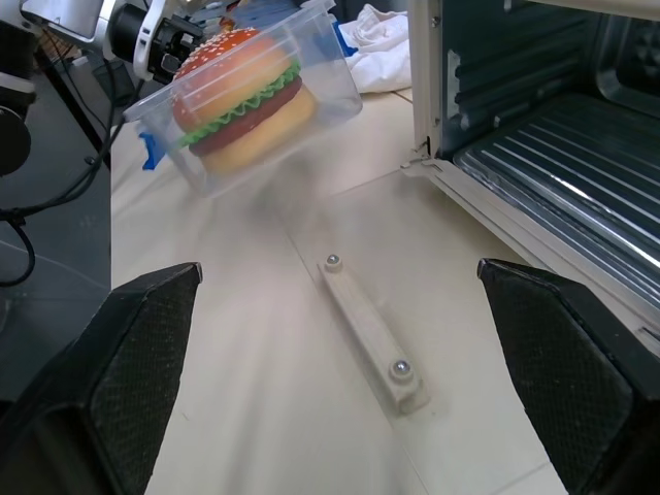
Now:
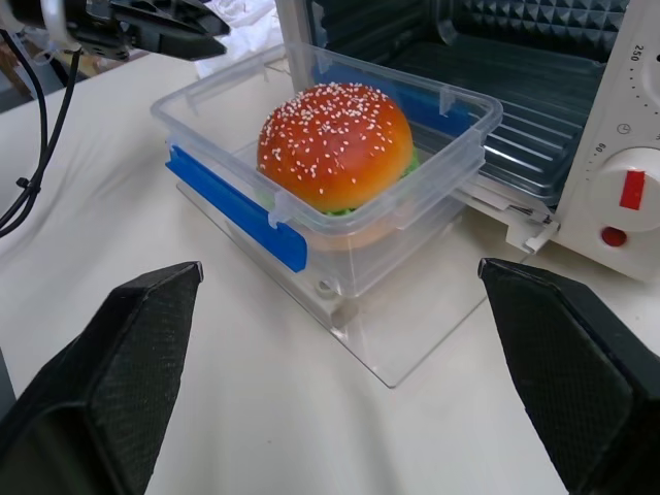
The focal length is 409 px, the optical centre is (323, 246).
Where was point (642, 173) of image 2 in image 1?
out of view
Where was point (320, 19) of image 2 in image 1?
[454, 67]
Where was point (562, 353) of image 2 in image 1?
on the gripper
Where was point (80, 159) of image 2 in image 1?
hidden
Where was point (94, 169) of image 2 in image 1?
hidden
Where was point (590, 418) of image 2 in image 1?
on the gripper
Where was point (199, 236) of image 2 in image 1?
[292, 273]
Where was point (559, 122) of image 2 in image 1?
out of view
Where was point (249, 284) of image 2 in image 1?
[328, 338]
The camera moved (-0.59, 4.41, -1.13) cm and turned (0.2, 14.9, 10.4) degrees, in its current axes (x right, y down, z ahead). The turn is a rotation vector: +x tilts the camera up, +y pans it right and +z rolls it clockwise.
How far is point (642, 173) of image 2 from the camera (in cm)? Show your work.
Match in image 1: out of view, so can't triangulate
Depth ≈ 18.3 cm
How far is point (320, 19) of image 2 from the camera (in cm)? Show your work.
Match in image 1: (454, 67)
Lens distortion: small
Corrected for the turn = (454, 67) rotated by (-0.2, -14.9, -10.4) degrees = (311, 65)
Shift in y = 65 − 19 = 46 px
Pixels from centre = 65 − 246 = -181 px
Depth = (focal length × move down − pixels from centre × move ahead) / shift = (409 × 4.41 − (-181) × (-1.13)) / 46 = (1803.69 − 204.53) / 46 = 1599.16 / 46 = 34.8 cm
